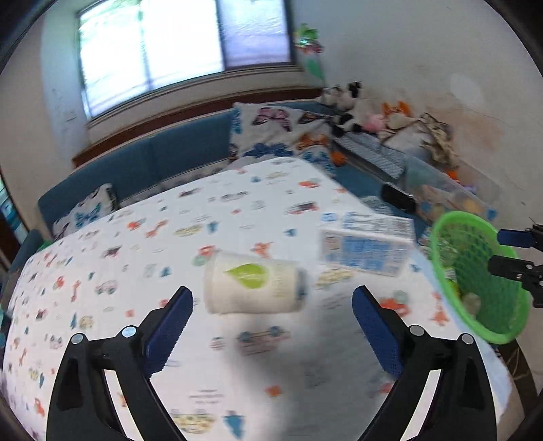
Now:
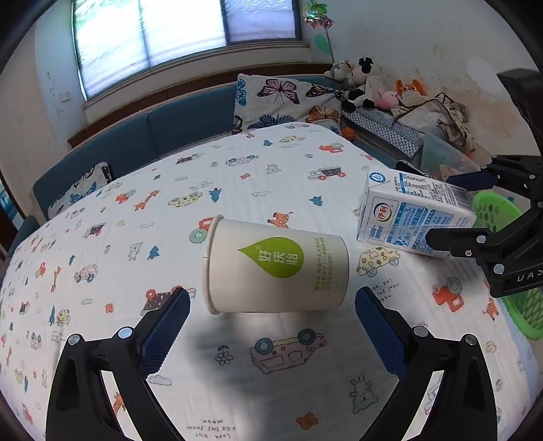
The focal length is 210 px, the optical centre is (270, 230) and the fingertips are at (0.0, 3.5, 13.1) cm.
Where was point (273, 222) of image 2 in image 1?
[255, 250]
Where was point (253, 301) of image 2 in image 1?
[236, 304]
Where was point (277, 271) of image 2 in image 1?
[249, 285]
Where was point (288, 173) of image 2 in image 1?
[270, 209]
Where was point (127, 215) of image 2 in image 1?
[140, 240]
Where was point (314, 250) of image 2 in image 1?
[273, 272]
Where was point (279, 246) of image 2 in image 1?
[252, 269]
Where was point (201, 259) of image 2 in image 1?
[202, 278]
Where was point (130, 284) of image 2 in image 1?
[147, 295]
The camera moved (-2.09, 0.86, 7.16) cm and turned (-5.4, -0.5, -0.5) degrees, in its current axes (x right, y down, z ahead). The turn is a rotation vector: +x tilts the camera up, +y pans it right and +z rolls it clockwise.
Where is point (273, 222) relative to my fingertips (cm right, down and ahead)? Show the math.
In image 1: (255, 250)
Lens distortion: small
Corrected for the turn = (255, 250) rotated by (5.4, 0.5, 0.5) degrees = (257, 230)
Parallax in x = 257 - 273 = -16 px
Pixels from centre = 257 - 270 = -13 px
Depth = (focal length × move right - pixels from centre × move ahead) / parallax = (210 × (-2.09) - (-13) × 7.16) / (-16) = (-438.9 - (-93.08)) / (-16) = -345.82 / (-16) = 21.6 cm
Right of the camera = (x - centre x) × depth / focal length = (273 - 270) × 21.6 / 210 = 0.3 cm
Down from the camera = (y - centre y) × depth / focal length = (222 - 230) × 21.6 / 210 = -0.8 cm
Offset = (right, down, depth) - fingertips = (0.3, -0.8, 21.6) - (0.0, 3.5, 13.1) = (0.3, -4.3, 8.5) cm
Would the fingertips close on that exact spot? no
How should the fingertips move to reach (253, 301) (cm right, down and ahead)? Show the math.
In image 1: (236, 304)
Lens distortion: too large to triangulate
Depth ≈ 11.4 cm
Right of the camera ≈ -1.0 cm
Down from the camera ≈ 4.0 cm
Offset = (right, down, depth) - fingertips = (-1.0, 4.0, 11.4) - (0.0, 3.5, 13.1) = (-1.0, 0.5, -1.7) cm
Would the fingertips close on that exact spot? yes
